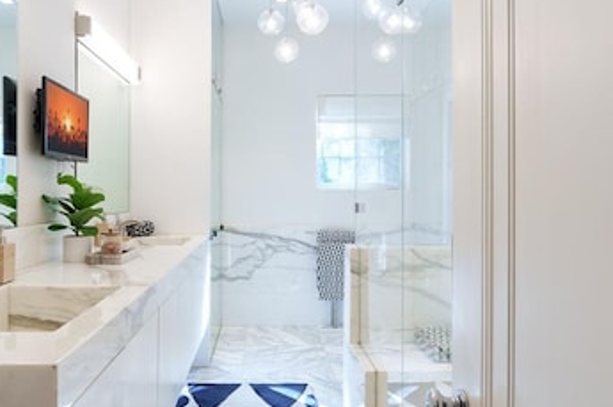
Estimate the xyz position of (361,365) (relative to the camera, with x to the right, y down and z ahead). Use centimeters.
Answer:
(24, 73, 241)

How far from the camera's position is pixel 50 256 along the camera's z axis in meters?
2.26

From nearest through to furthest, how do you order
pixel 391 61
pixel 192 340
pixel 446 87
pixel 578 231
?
pixel 578 231 < pixel 446 87 < pixel 391 61 < pixel 192 340

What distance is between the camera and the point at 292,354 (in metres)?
3.91

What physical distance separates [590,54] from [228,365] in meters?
3.44

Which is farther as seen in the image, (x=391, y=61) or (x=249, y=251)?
(x=249, y=251)

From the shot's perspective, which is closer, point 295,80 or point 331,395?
point 331,395

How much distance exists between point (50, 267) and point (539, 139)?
2015 mm

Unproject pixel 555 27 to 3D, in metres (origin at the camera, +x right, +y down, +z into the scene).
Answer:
(0.26, -0.18, 0.58)

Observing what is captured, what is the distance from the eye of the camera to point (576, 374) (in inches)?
21.3

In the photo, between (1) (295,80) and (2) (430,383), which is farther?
(1) (295,80)

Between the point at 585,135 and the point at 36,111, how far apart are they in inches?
83.1

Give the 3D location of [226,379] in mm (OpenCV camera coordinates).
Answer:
(-520, 1115, 3311)

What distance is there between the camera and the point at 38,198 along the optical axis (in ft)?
7.13

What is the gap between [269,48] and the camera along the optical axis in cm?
485

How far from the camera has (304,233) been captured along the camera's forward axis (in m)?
4.86

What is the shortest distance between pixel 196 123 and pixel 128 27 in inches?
33.0

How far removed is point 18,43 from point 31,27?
0.51 ft

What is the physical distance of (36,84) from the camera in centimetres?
212

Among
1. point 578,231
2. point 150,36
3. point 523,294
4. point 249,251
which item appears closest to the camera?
point 578,231

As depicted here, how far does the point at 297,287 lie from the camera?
4.81 meters

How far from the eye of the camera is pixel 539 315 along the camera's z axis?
2.01ft

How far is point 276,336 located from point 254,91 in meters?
2.21
